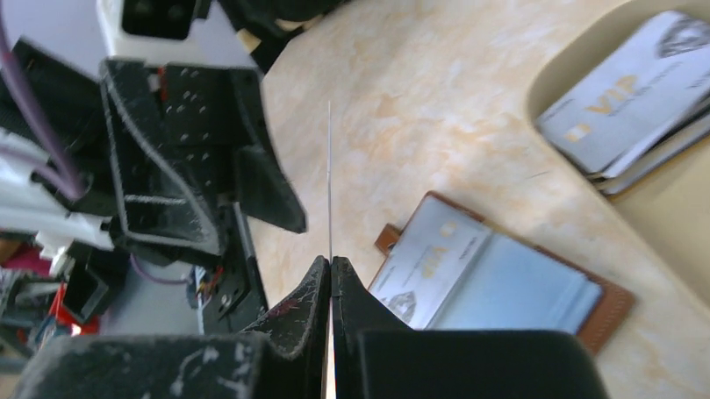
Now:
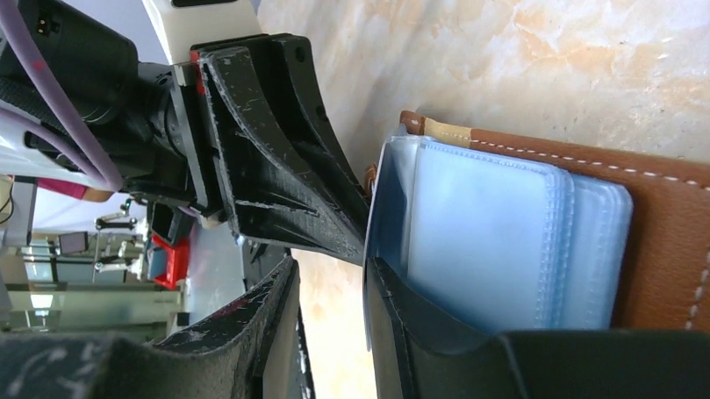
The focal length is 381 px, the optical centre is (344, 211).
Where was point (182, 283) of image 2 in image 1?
hidden
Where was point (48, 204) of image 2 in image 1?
out of view
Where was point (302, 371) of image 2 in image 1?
hidden
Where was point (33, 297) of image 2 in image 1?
out of view
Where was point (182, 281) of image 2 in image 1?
hidden
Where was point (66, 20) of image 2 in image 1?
moved
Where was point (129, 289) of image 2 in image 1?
out of view
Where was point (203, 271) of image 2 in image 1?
hidden
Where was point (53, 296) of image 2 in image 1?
out of view
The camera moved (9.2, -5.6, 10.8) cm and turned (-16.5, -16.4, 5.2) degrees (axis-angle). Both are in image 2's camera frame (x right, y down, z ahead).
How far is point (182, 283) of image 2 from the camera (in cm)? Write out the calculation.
In image 1: hidden, so can't triangulate
Depth ~ 90.2 cm
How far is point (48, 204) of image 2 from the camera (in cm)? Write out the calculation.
In image 1: out of view, so can't triangulate
Depth ~ 294.3 cm
